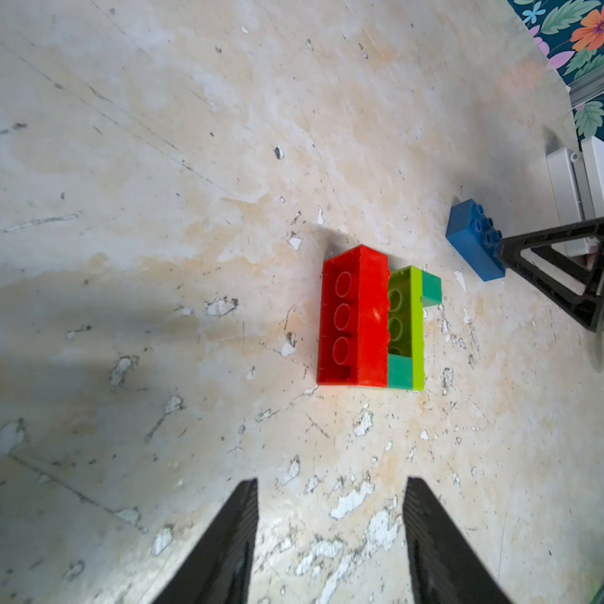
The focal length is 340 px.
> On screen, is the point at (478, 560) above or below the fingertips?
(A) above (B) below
(B)
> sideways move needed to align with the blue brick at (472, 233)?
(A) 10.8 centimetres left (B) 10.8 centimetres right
(B)
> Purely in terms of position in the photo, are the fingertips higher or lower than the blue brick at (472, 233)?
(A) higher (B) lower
(B)
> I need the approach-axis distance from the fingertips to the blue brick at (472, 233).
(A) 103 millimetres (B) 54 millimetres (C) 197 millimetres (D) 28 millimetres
(C)
